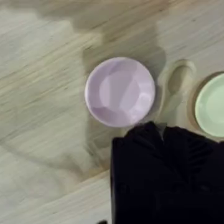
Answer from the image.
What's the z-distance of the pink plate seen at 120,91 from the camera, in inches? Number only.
10.2
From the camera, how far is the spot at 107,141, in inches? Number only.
11.0
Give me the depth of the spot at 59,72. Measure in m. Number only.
0.250
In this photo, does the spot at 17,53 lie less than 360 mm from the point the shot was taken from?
yes
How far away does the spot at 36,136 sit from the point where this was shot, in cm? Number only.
26.7
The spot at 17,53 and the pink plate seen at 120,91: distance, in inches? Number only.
4.7
